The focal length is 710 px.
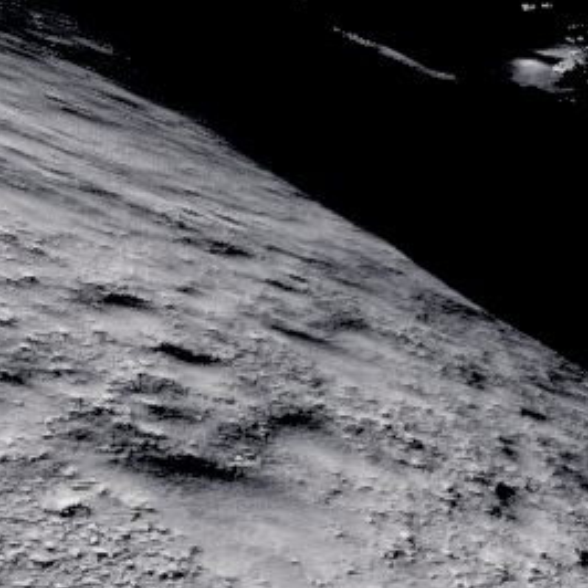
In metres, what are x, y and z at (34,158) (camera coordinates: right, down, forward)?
(-3.68, -1.86, 10.80)

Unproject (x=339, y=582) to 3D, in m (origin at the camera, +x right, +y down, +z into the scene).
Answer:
(0.27, 1.70, 3.96)

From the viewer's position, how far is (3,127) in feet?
38.2

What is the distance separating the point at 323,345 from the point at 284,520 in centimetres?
428

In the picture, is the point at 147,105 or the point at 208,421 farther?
the point at 147,105

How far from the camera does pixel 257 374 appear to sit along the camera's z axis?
6.62 meters

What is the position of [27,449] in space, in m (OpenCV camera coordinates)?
(-1.46, 0.88, 3.94)

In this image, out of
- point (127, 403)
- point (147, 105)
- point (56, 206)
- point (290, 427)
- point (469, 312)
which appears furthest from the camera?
point (147, 105)

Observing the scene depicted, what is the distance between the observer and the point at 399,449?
639cm

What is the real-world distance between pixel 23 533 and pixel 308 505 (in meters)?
1.98

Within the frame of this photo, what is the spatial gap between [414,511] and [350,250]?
9.67 m

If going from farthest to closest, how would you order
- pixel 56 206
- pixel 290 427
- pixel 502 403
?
pixel 502 403, pixel 56 206, pixel 290 427

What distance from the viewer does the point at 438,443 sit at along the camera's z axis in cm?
706

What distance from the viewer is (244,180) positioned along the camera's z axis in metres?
16.0

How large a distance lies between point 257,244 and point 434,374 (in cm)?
405

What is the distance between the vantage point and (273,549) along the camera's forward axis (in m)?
4.00

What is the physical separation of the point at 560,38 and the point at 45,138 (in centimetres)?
3819

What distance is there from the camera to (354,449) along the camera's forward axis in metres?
5.94

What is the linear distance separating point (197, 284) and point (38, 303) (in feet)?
9.30

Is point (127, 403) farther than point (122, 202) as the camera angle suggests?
No

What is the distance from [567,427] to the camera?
10133mm

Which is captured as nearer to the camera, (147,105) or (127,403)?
(127,403)

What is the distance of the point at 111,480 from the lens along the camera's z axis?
399cm
